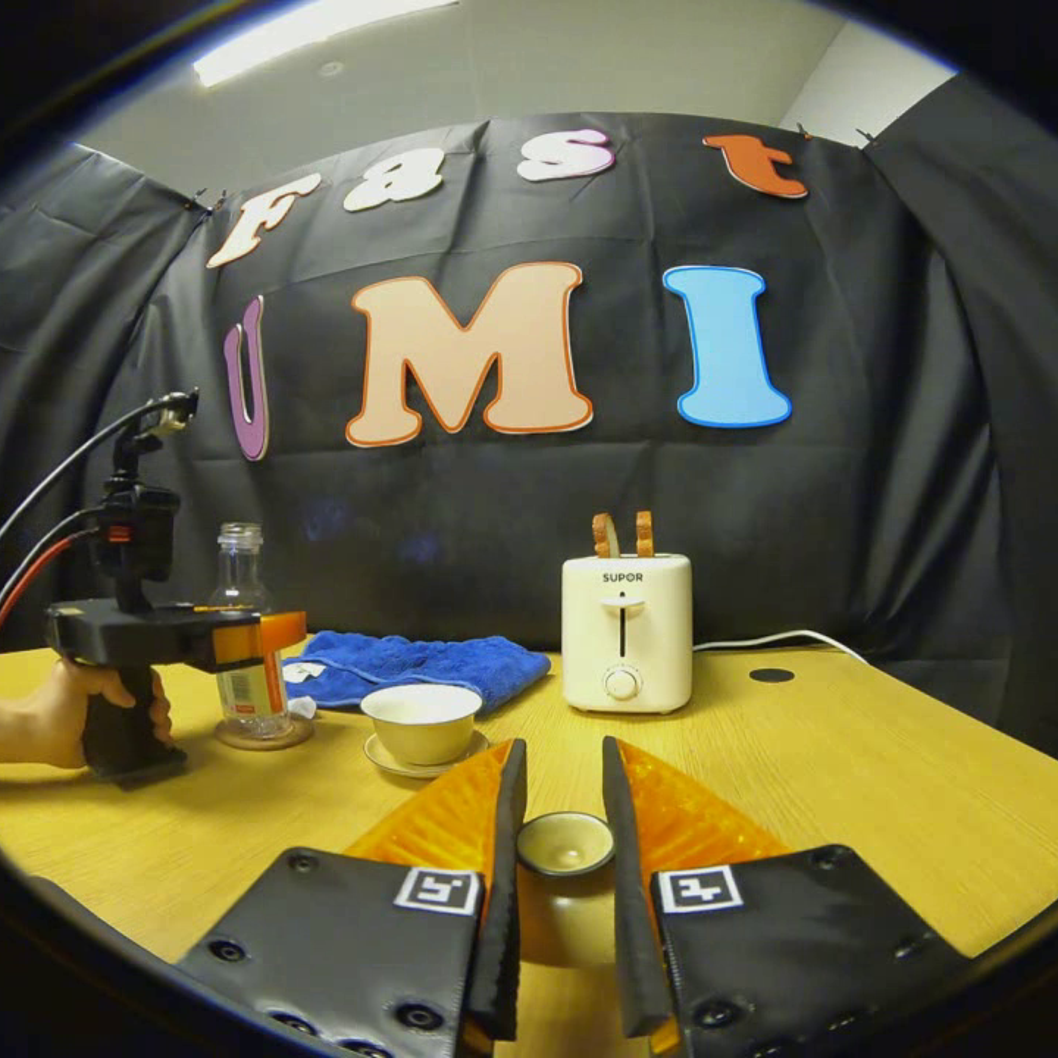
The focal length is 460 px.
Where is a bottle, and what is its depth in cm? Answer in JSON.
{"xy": [252, 710], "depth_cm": 29.8}
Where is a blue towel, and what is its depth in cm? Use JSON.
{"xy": [369, 663], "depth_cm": 50.2}
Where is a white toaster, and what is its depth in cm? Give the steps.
Location: (623, 592)
Edges: (562, 633), (691, 633)
Apparent span = 691 - 562 = 129 px
Actual span: about 12.5 cm
Distance = focal length * actual span / apparent span = 460 * 12.5 / 129 = 44.6 cm
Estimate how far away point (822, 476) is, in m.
0.586
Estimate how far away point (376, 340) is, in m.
0.646
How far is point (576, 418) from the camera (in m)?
0.640
